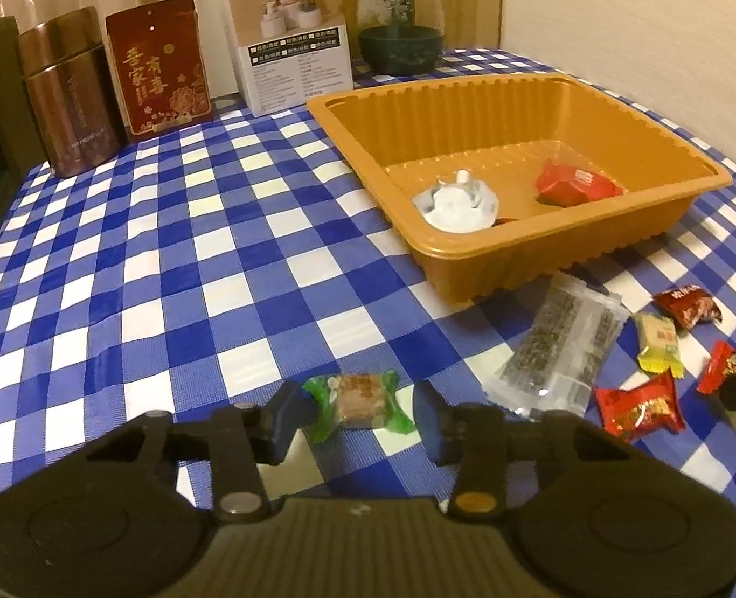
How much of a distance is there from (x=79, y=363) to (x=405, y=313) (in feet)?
0.63

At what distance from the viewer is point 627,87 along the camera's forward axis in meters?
0.47

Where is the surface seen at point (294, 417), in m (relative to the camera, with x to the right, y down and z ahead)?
(-0.022, 0.037, 0.119)

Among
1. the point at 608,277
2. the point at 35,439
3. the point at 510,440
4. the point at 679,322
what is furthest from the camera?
the point at 608,277

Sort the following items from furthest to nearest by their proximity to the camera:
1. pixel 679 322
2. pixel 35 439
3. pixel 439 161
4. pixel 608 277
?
pixel 439 161 → pixel 608 277 → pixel 679 322 → pixel 35 439

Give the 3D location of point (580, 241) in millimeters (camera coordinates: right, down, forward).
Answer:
(118, -31, 199)

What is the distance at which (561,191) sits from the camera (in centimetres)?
26.3

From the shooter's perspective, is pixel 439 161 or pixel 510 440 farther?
pixel 439 161

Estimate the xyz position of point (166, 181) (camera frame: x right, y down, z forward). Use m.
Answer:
(-0.189, -0.110, 0.331)

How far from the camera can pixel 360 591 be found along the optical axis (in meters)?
0.04

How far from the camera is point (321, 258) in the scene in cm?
24.8

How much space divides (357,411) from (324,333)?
0.06 m

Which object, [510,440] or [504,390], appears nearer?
[510,440]

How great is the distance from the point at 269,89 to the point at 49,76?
270 mm

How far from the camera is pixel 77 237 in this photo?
0.912ft

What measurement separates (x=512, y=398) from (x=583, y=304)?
0.07 metres

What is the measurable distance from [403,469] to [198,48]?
47.0cm

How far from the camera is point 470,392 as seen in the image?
17.8cm

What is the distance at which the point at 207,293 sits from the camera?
22.7cm

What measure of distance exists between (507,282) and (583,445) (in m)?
0.14

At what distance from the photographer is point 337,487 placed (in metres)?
0.15

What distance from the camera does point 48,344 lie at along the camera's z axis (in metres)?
0.20

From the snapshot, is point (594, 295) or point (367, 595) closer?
point (367, 595)
